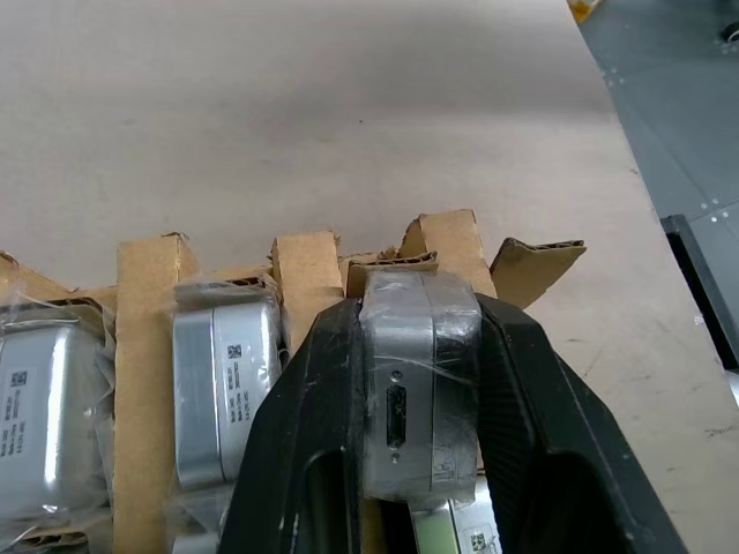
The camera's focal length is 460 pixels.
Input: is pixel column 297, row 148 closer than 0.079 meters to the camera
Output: no
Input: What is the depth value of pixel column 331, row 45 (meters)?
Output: Somewhere near 0.221 meters.
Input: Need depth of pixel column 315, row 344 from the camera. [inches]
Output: Pixel column 315, row 344 sits about 3.1 inches away.
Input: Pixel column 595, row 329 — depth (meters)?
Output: Its depth is about 0.181 meters.
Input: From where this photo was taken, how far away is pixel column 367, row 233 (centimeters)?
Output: Somewhere near 18.2 centimeters.
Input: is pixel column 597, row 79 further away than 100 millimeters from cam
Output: yes
